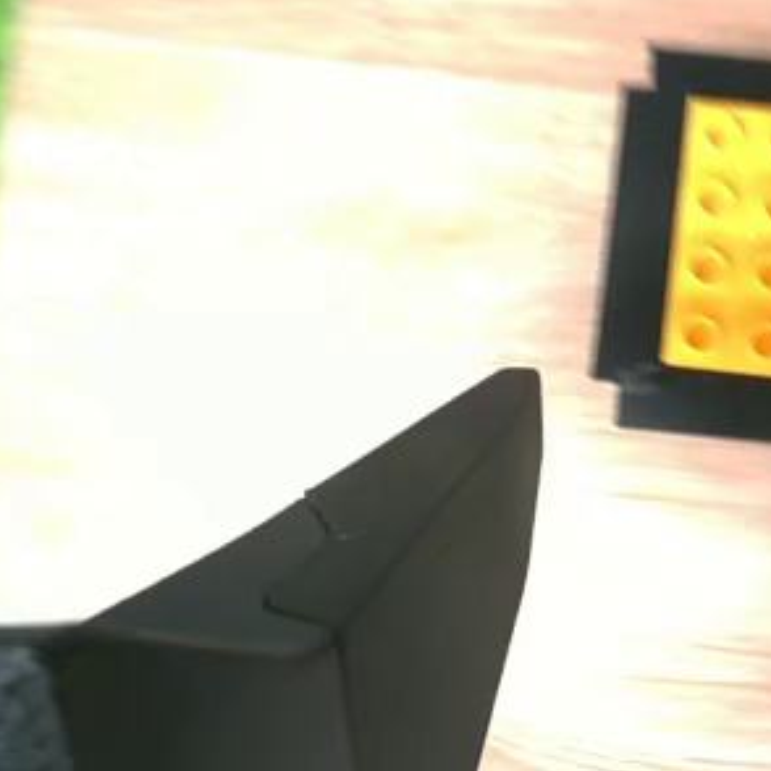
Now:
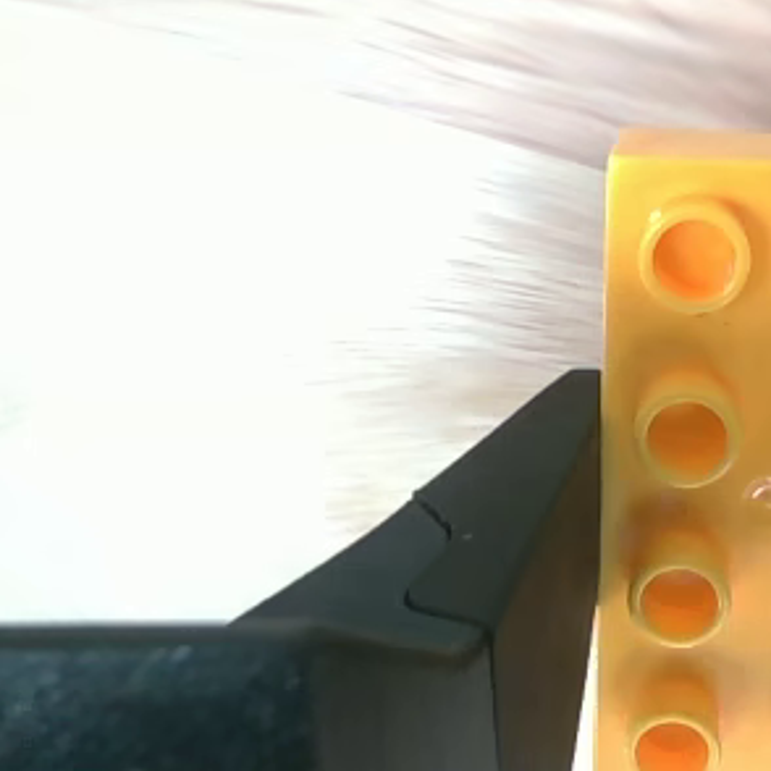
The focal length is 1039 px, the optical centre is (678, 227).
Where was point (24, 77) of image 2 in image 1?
[130, 76]
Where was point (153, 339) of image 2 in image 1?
[228, 232]
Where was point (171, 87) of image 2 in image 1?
[230, 68]
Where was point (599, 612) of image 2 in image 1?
moved
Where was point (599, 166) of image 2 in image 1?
[507, 75]
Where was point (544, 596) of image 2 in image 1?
on the gripper
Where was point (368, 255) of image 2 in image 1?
[369, 153]
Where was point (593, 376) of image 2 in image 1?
on the gripper
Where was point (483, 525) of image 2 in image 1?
on the gripper
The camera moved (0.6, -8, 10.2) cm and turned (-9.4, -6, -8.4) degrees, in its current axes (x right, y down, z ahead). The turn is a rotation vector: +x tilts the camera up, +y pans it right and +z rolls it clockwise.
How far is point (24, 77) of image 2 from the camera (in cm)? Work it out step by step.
Match in image 1: (130, 76)
Lens distortion: small
Corrected for the turn = (130, 76) rotated by (9.4, 6, 8.4) degrees = (282, -164)
Disparity in x = 282 − 24 = 258 px
Pixels from centre = 282 − 678 = -396 px
Depth = (focal length × move right − pixels from centre × move ahead) / disparity = (1039 × 0.6 − (-396) × 10.2) / 258 = (623.4 − (-4039.2)) / 258 = 4662.6 / 258 = 18.1 cm
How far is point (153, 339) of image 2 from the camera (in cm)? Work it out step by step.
Match in image 1: (228, 232)
Lens distortion: small
Corrected for the turn = (228, 232) rotated by (9.4, 6, 8.4) degrees = (362, 7)
Disparity in y = 7 − 339 = -332 px
Pixels from centre = 7 − 227 = -220 px
Depth = (focal length × move down − pixels from centre × move ahead) / disparity = (1039 × (-8) − (-220) × 10.2) / (-332) = (-8312 − (-2244)) / (-332) = -6068 / (-332) = 18.3 cm
